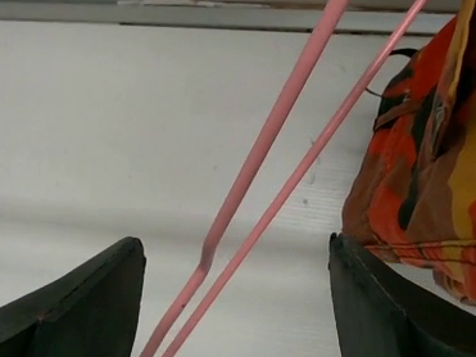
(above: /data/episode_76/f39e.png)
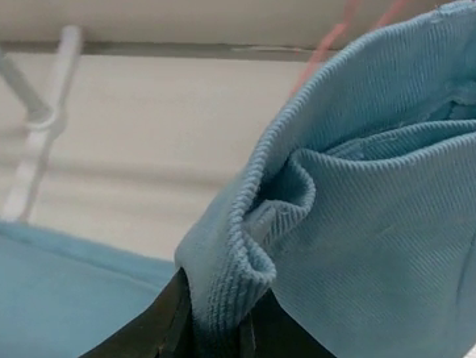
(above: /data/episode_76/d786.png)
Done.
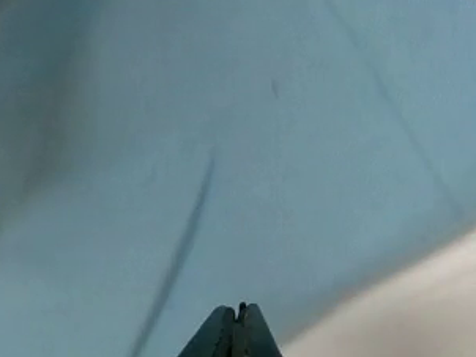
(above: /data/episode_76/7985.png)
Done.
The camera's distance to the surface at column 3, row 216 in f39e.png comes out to 52 centimeters.
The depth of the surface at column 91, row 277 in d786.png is 65 centimeters.
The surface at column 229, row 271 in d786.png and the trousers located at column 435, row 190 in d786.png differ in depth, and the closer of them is the surface at column 229, row 271 in d786.png.
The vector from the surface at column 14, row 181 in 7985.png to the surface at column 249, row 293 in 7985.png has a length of 13 centimeters.
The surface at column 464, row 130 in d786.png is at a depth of 15 centimeters.
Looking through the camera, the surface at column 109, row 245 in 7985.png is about 29 centimeters away.
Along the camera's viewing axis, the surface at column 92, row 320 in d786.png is 62 centimeters out.
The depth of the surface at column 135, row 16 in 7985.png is 28 centimeters.
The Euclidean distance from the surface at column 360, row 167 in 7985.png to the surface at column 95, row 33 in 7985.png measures 13 centimeters.
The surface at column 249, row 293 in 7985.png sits 26 centimeters from the camera.
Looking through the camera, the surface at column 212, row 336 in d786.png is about 10 centimeters away.
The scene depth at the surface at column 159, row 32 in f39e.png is 54 centimeters.
